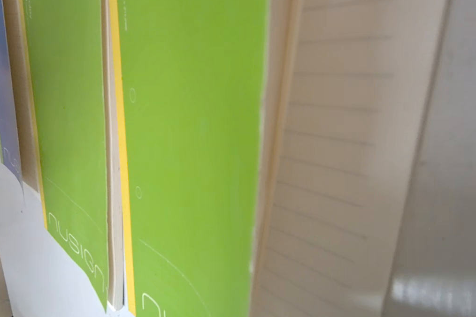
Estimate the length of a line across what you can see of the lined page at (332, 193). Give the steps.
Actual span ≈ 3.8 cm
Edge pixels: (276, 184), (402, 206)
Span in pixels = √((402 - 276)² + (206 - 184)²) = 128 px
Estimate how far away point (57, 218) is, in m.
0.29
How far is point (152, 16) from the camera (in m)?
0.13
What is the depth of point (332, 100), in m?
0.09
